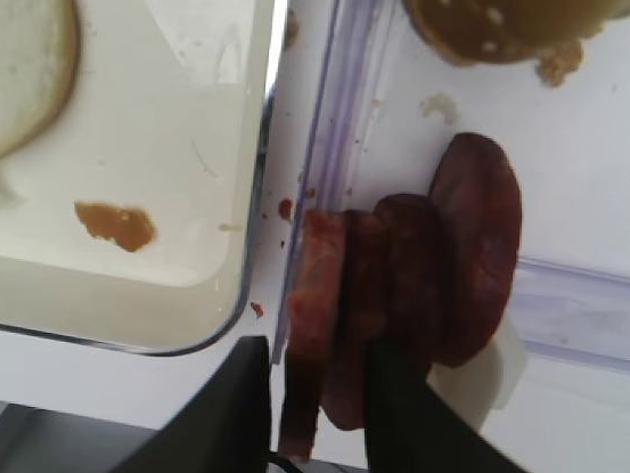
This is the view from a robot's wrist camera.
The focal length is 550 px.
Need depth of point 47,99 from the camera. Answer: About 15.5 cm.
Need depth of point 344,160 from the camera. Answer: About 17.0 cm.
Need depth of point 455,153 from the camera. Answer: About 14.8 cm.
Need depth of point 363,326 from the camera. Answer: About 12.9 cm.
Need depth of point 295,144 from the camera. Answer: About 16.9 cm.
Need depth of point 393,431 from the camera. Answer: About 8.7 cm.
